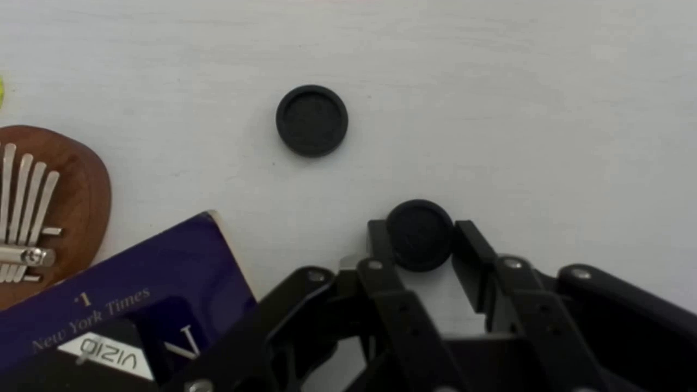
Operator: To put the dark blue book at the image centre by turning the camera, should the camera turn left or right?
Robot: left
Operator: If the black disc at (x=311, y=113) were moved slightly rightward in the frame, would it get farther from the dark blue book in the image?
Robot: yes
